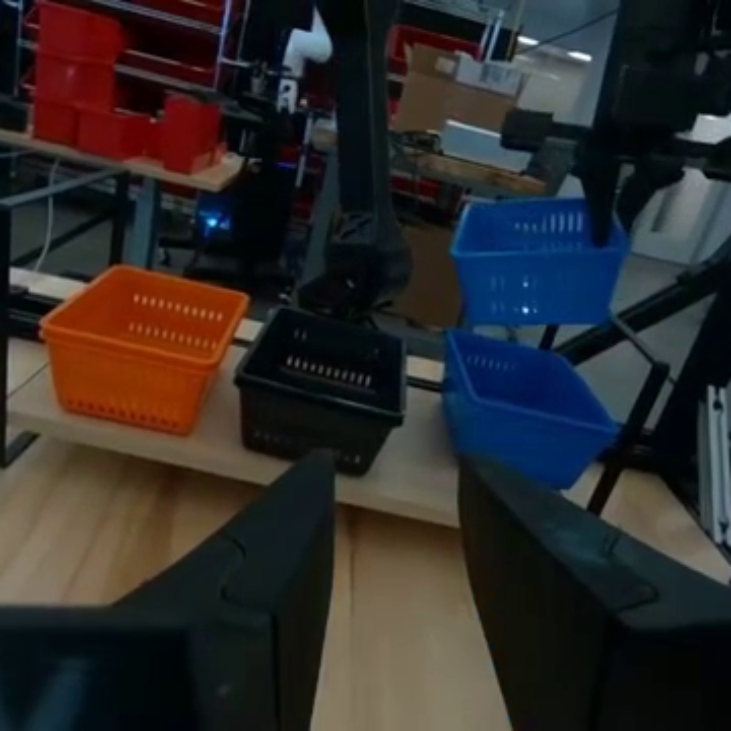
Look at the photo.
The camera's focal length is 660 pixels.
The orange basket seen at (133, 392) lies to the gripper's left.
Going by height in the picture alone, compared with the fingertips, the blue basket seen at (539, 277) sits higher.
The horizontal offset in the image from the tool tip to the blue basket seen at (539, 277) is 134 mm to the right.
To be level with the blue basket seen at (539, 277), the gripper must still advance 400 mm.
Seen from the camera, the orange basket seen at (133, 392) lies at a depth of 430 mm.
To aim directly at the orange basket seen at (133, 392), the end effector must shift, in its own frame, down.
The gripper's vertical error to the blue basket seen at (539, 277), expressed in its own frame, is 48 mm down.
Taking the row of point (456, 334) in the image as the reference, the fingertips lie below it.
